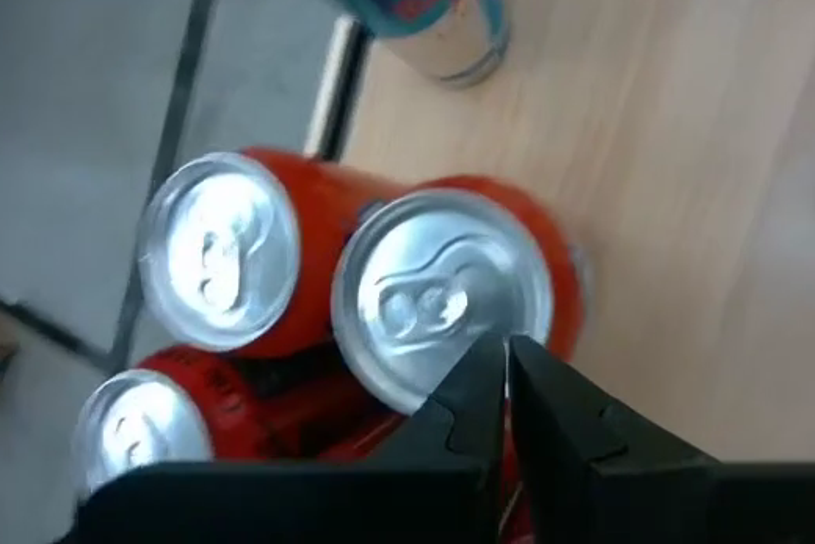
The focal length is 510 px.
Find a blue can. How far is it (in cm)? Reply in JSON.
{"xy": [434, 19], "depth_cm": 17.6}
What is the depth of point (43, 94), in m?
1.578
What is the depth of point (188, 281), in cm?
14.4
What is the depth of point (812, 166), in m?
0.236
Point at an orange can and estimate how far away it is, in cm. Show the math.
Pixel: (254, 213)
Edges: (232, 350), (286, 153)
Size in the image = √((286 - 232)² + (350 - 153)²) = 204 px
True size ≈ 5.7 cm
Depth = focal length × true size / size in the image = 510 × 5.7 / 204 = 14.2 cm
